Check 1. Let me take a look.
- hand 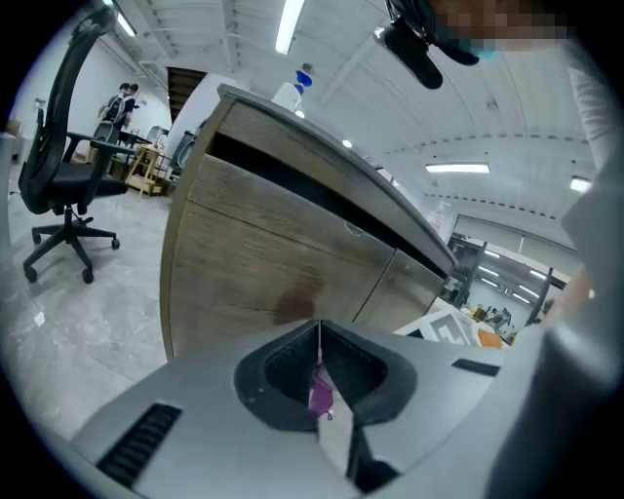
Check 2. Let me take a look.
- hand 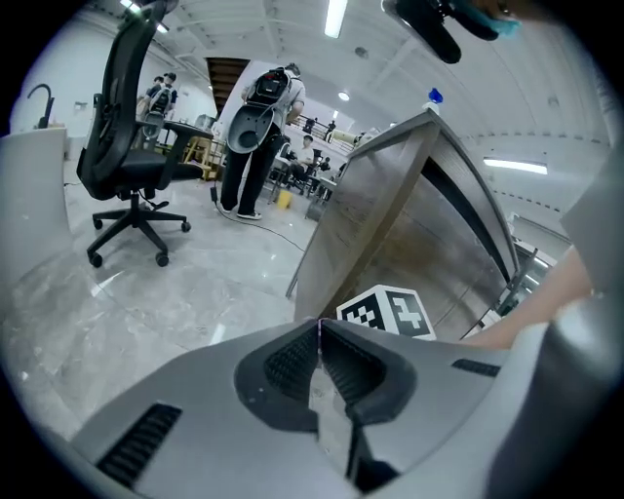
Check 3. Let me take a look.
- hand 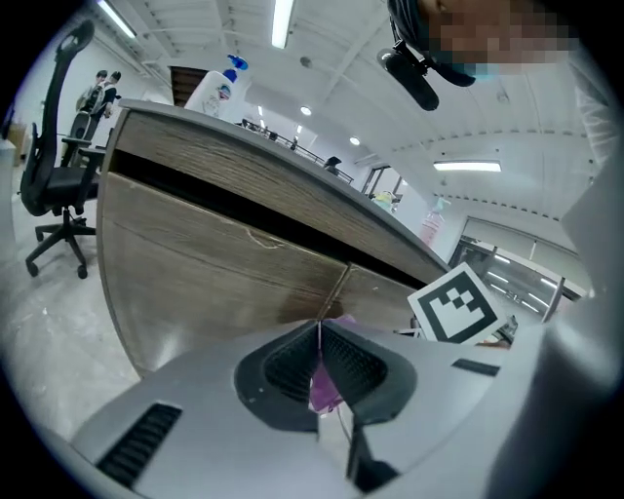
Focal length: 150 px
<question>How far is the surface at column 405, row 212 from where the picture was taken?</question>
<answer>4108 mm.</answer>
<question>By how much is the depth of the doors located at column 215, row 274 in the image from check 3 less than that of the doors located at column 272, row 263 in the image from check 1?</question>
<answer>47 mm.</answer>
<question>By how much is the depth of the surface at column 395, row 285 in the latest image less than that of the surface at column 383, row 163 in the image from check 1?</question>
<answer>2915 mm.</answer>
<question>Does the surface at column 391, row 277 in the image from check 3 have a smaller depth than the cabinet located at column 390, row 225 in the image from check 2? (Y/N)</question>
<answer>N.</answer>
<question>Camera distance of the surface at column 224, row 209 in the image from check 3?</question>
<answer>148 mm.</answer>
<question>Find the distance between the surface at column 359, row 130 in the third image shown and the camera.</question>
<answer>2547 mm.</answer>
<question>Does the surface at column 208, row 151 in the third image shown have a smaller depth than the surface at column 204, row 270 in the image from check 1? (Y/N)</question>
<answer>Y.</answer>
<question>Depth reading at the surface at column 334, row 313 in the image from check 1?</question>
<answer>293 mm.</answer>
